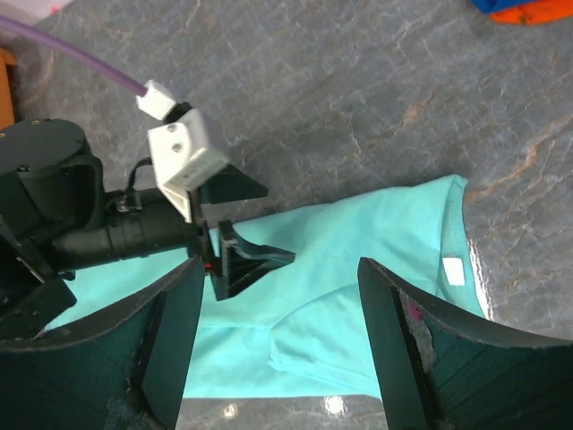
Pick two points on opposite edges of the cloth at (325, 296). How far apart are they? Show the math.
True size ≈ 20.4 cm
Endpoints: (313, 206), (339, 394)
Size in the image = √((339 - 313)² + (394 - 206)²) = 190 px
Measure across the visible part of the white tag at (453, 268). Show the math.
True size ≈ 2.6 cm
Endpoints: (452, 257), (455, 285)
Size in the image = √((455 - 452)² + (285 - 257)²) = 28 px
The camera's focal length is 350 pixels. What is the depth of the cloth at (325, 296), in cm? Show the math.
Distance = focal length × true size / size in the image = 350 × 20.4 / 190 = 37.6 cm
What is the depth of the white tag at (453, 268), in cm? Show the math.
Distance = focal length × true size / size in the image = 350 × 2.6 / 28 = 32.5 cm
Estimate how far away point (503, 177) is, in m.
0.32
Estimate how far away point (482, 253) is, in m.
0.33
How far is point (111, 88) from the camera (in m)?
0.51
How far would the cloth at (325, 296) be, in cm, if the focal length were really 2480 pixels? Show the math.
Distance = focal length × true size / size in the image = 2480 × 20.4 / 190 = 266.3 cm
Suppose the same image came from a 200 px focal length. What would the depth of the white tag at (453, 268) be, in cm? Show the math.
Distance = focal length × true size / size in the image = 200 × 2.6 / 28 = 18.6 cm
